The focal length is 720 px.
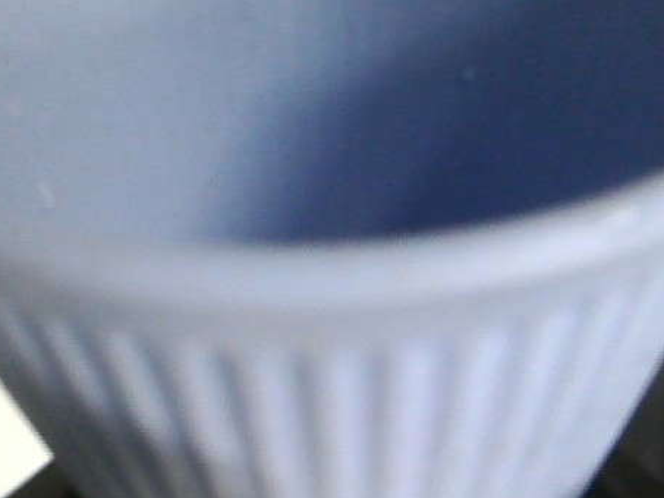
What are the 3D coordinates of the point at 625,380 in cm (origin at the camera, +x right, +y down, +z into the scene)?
(2.6, 1.1, 6.2)

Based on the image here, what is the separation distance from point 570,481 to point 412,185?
60 millimetres

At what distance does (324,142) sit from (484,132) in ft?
0.086

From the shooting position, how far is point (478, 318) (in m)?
0.045

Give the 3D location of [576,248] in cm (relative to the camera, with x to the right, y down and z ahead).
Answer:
(1.4, 0.0, 4.2)

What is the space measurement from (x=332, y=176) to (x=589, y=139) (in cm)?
4.5

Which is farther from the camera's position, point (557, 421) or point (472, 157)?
point (472, 157)

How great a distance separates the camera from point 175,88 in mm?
102

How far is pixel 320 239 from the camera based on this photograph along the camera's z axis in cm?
12.7

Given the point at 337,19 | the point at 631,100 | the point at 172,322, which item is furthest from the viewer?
the point at 337,19

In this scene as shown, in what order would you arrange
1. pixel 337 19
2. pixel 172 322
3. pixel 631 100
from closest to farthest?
pixel 172 322 → pixel 631 100 → pixel 337 19

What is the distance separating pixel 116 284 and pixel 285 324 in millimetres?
11

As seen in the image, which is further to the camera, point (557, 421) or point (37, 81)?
point (37, 81)

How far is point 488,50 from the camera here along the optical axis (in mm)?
102

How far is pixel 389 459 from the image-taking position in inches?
2.24

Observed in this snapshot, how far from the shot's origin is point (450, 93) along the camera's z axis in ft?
0.358

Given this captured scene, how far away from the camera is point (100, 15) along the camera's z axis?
0.090m

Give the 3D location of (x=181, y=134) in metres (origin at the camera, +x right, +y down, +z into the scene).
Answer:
(-0.022, -0.017, 0.105)

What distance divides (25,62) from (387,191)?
0.196 feet

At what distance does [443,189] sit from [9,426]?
326 millimetres

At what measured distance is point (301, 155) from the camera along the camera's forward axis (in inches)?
4.65

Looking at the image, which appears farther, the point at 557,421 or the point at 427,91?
the point at 427,91

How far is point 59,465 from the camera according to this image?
0.240 feet
